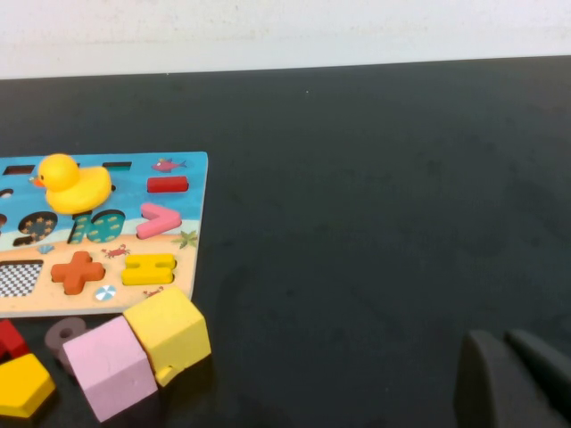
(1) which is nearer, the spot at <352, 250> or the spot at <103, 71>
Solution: The spot at <352, 250>.
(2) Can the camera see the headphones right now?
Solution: Nope.
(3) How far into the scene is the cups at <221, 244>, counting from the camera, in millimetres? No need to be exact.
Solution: Not in this picture.
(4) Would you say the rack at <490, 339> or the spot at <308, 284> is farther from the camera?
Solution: Rack not found.
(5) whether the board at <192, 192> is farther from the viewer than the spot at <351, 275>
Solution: Yep.
